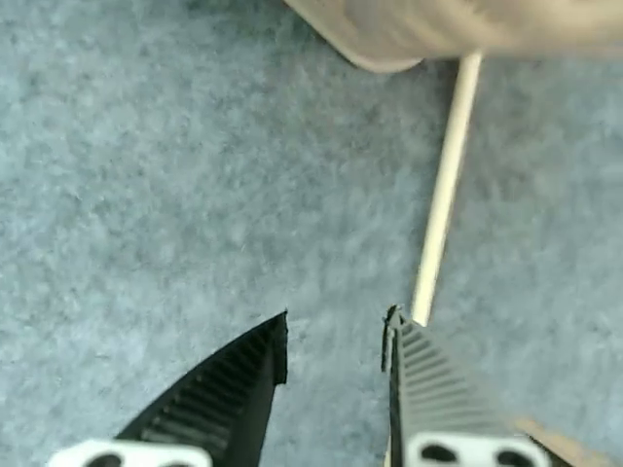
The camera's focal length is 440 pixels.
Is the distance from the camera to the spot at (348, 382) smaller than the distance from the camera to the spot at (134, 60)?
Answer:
no
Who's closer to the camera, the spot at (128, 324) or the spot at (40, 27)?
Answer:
the spot at (40, 27)
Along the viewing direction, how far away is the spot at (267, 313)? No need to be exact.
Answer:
146 mm
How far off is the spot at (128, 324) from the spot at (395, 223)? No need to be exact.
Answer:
91 mm
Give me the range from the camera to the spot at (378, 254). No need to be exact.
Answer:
134 mm
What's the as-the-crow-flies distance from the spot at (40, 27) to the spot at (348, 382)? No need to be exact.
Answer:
145 mm
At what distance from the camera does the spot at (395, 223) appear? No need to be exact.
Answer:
128 mm
